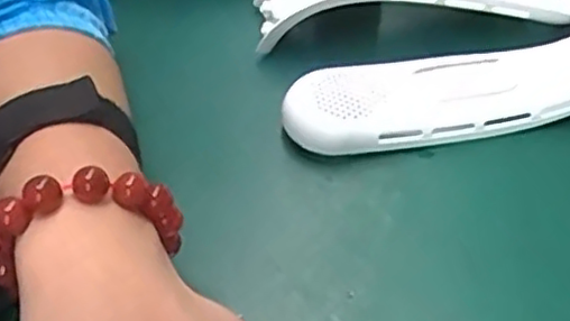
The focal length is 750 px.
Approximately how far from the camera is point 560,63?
0.384 m

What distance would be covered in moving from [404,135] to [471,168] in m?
0.043

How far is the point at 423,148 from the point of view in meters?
0.395

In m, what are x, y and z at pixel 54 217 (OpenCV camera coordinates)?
(-0.084, 0.021, 0.276)

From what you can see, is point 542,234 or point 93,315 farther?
point 542,234

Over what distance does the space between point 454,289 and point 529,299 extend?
3.5 cm

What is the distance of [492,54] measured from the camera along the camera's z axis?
1.327 ft

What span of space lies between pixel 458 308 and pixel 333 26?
18.9cm

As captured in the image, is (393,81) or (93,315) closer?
(93,315)

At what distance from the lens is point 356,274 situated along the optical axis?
35.8 cm

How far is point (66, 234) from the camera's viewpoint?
0.273m

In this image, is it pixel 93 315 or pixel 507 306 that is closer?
pixel 93 315

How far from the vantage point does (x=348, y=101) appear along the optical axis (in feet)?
1.274

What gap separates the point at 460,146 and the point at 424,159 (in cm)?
2.2

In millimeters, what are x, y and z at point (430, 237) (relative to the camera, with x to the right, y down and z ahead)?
(72, 38, 369)

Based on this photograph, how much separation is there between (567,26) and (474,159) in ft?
0.350

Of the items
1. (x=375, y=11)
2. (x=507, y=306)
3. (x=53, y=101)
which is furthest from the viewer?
(x=375, y=11)

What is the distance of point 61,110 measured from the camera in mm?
312

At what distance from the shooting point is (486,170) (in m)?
0.395

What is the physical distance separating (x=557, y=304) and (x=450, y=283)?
50 millimetres

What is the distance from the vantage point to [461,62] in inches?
15.87

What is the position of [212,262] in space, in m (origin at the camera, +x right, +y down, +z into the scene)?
(-0.036, 0.050, 0.374)

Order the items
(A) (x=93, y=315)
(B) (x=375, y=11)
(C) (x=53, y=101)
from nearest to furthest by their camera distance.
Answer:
(A) (x=93, y=315)
(C) (x=53, y=101)
(B) (x=375, y=11)
